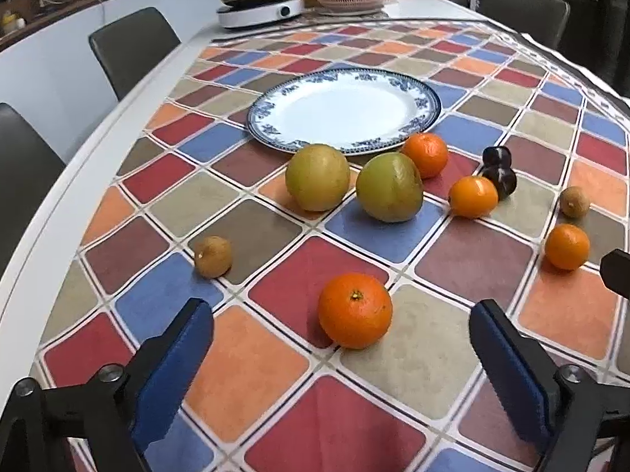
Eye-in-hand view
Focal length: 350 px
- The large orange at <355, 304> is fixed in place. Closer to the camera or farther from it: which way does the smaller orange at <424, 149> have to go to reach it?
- closer
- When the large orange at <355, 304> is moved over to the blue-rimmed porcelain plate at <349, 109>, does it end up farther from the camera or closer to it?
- farther
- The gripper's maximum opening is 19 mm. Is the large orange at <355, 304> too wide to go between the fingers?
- yes
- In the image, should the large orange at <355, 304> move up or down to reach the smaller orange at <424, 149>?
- up
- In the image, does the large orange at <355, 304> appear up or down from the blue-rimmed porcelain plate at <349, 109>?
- down
